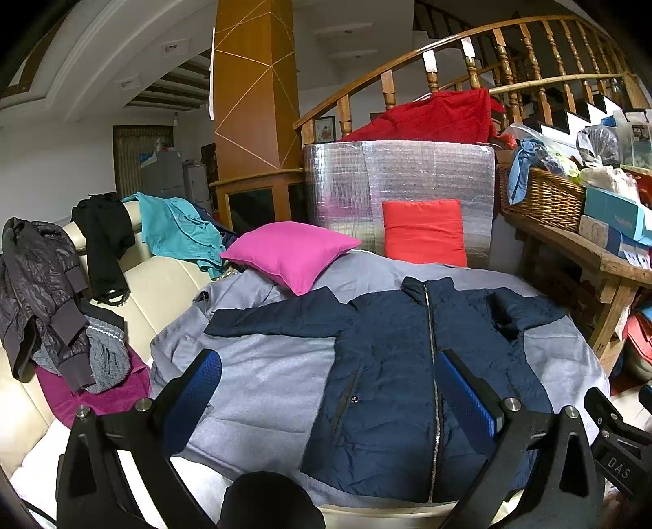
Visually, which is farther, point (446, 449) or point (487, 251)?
point (487, 251)

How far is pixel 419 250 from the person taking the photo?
107.1 centimetres

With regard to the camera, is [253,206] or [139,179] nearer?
[253,206]

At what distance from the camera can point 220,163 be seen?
114.3cm

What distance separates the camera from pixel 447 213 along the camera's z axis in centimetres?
109.0

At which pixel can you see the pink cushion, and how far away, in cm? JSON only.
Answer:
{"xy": [291, 254], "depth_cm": 81.5}

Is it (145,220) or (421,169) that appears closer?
(145,220)

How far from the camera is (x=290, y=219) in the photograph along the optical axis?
1.220m

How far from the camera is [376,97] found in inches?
129.75

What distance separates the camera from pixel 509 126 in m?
0.635

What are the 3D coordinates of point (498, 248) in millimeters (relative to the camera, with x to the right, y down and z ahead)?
(949, -167, 1133)

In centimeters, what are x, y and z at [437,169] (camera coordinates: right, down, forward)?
(55.9, -54.8, 107.5)

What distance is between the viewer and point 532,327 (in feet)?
1.714

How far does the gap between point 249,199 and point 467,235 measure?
1157mm

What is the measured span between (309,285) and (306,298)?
93mm

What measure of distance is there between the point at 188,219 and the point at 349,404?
96.0 centimetres

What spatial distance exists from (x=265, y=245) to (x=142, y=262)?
0.470 m

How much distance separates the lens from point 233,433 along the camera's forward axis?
0.370 m
